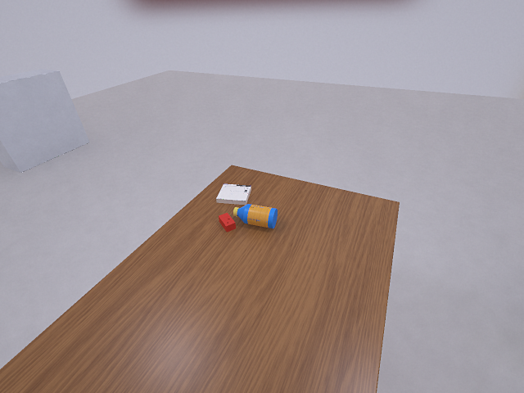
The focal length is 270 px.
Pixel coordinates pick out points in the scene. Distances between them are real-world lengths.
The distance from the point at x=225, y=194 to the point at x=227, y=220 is 6.3 inches.
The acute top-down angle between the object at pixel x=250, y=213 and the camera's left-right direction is 17°.
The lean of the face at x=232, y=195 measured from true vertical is 89°.
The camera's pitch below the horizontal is 36°.
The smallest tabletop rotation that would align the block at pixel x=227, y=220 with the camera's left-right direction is 59°.
